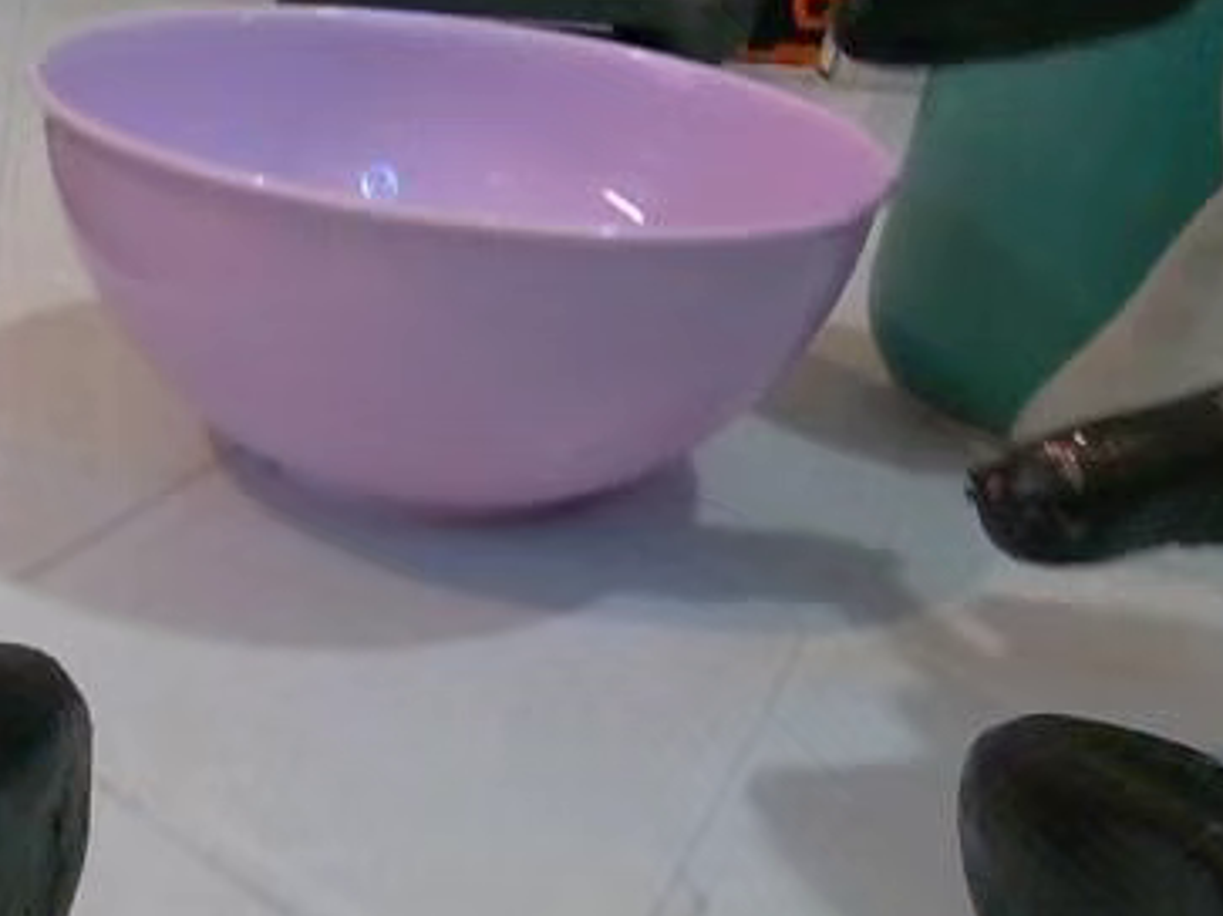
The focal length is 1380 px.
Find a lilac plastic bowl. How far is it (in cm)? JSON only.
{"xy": [459, 267], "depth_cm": 19.6}
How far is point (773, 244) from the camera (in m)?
0.21
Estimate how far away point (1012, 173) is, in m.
0.26
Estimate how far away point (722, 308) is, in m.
0.21
